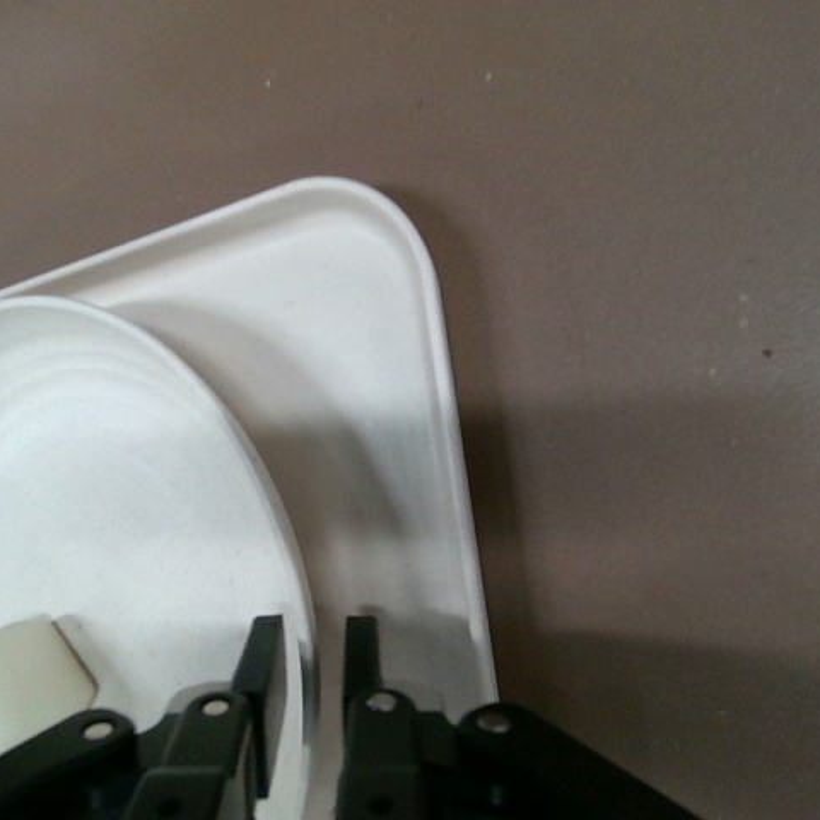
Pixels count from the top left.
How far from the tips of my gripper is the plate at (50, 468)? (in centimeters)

approx 10.3 centimeters

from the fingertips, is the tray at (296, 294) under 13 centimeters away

yes

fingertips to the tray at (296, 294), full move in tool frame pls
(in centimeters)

left 0.5 centimeters / up 8.9 centimeters / forward 2.3 centimeters

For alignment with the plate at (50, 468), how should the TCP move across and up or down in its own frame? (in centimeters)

left 8.4 centimeters / up 3.7 centimeters

